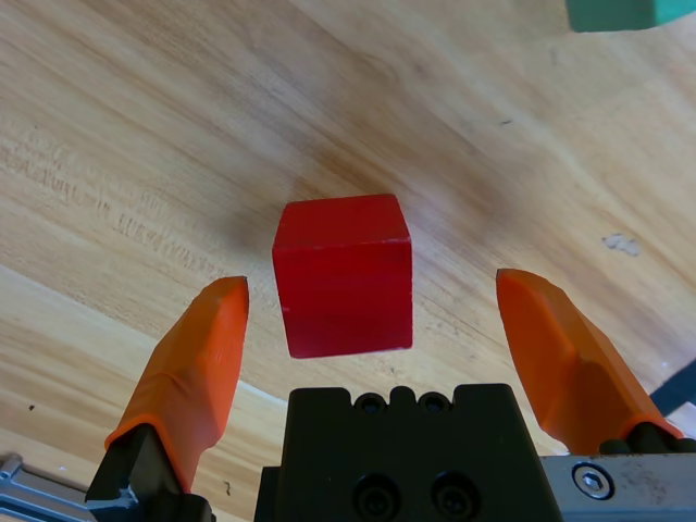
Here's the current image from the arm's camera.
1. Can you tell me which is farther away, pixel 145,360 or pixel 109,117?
Between pixel 145,360 and pixel 109,117, the one lying at greater depth is pixel 145,360.
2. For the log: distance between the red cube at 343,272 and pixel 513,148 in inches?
The 3D distance between the red cube at 343,272 and pixel 513,148 comes to 3.1in.
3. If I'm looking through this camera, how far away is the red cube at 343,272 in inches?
The distance from the camera to the red cube at 343,272 is 4.8in.
